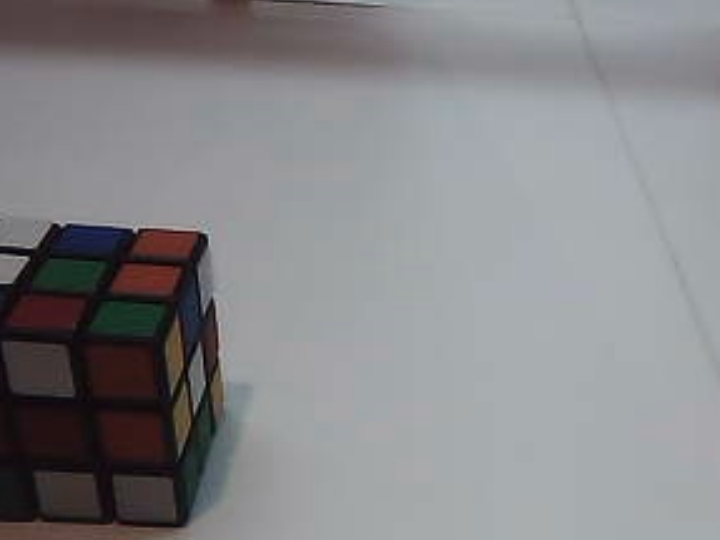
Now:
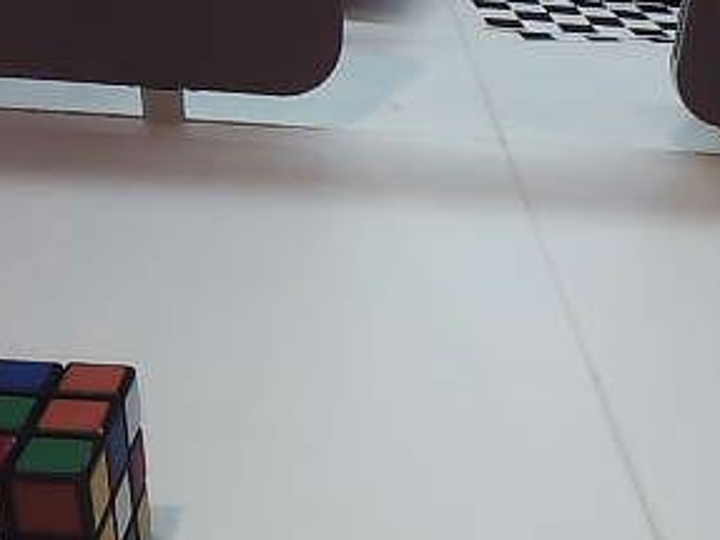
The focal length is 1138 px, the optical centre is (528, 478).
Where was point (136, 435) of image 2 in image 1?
[209, 306]
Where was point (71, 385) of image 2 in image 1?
[143, 250]
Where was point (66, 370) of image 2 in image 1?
[138, 235]
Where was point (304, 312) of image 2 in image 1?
[375, 193]
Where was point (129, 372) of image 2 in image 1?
[201, 239]
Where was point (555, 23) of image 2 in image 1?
out of view
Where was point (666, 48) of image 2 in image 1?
out of view
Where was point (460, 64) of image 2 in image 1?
out of view
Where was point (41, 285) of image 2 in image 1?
[109, 162]
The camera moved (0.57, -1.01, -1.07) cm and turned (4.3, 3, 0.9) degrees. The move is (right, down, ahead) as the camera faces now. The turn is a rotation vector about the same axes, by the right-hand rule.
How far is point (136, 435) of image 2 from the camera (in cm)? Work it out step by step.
Match in image 1: (209, 306)
Lens distortion: small
Corrected for the turn = (209, 306) rotated by (-4.3, -3, -0.9) degrees = (145, 396)
Disparity in y = 396 - 435 = -39 px
Pixels from centre = 396 - 478 = -82 px
Depth = (focal length * move down - pixels from centre * move ahead) / disparity = (1138 * (-1.01) - (-82) * (-1.07)) / (-39) = (-1149.38 - 87.74) / (-39) = -1237.12 / (-39) = 31.7 cm
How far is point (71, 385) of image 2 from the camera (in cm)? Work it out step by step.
Match in image 1: (143, 250)
Lens distortion: small
Corrected for the turn = (143, 250) rotated by (-4.3, -3, -0.9) degrees = (78, 341)
Disparity in y = 341 - 385 = -44 px
Pixels from centre = 341 - 478 = -137 px
Depth = (focal length * move down - pixels from centre * move ahead) / disparity = (1138 * (-1.01) - (-137) * (-1.07)) / (-44) = (-1149.38 - 146.59) / (-44) = -1295.97 / (-44) = 29.5 cm
